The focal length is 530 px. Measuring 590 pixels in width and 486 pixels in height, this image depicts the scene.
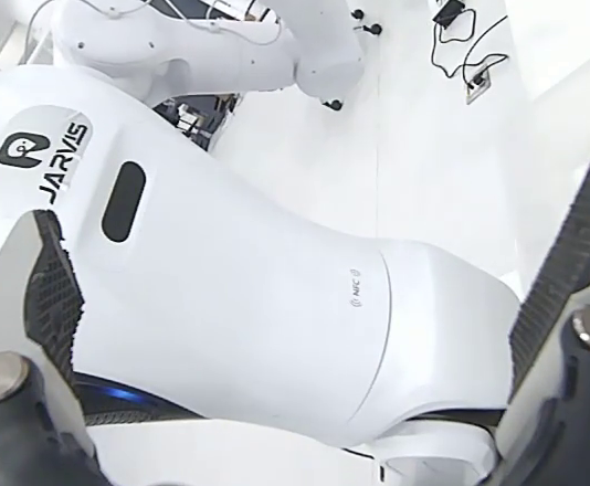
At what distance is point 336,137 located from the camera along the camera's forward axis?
283.3 centimetres

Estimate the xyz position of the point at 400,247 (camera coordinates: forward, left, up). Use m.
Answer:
(0.559, -0.104, -0.007)

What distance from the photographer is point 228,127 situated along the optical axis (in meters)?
4.94

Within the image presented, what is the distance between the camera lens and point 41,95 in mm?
409

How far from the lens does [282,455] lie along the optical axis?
2180 mm

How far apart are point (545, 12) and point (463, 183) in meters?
1.10

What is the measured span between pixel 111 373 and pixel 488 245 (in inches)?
50.40

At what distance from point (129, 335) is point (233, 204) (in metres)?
0.14

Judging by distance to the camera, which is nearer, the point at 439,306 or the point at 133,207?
the point at 133,207

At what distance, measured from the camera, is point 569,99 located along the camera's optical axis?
44.9cm

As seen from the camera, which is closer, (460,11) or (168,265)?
(168,265)

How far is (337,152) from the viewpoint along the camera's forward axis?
276.9cm

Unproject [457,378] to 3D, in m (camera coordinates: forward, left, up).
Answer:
(0.501, -0.147, -0.128)

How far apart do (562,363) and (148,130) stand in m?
0.41

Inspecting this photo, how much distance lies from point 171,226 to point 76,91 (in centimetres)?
13.2

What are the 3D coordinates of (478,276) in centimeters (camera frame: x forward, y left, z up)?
(57.9, -19.5, -3.9)

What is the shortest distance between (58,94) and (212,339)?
227mm

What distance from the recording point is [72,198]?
0.37 meters

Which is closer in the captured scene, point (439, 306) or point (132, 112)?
point (132, 112)

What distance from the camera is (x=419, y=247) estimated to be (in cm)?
56.6

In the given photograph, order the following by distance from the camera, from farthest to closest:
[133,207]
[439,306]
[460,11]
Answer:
1. [460,11]
2. [439,306]
3. [133,207]

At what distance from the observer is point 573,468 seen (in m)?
0.07

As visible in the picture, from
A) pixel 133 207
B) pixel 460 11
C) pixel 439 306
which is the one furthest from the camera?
pixel 460 11
